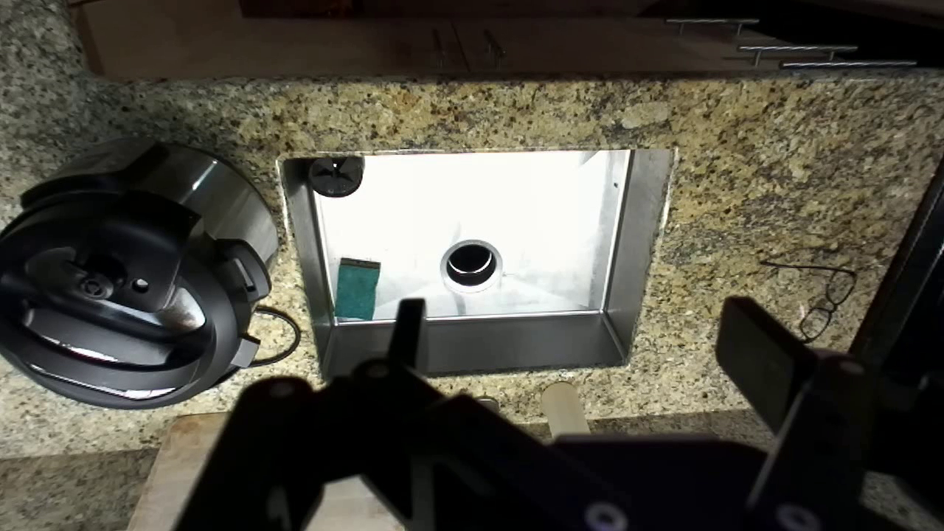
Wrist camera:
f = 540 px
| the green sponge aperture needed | 2.5 inches |
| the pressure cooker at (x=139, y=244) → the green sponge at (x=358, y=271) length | 18.5 inches |
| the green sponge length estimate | 4.2 inches |
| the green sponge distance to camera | 35.6 inches |
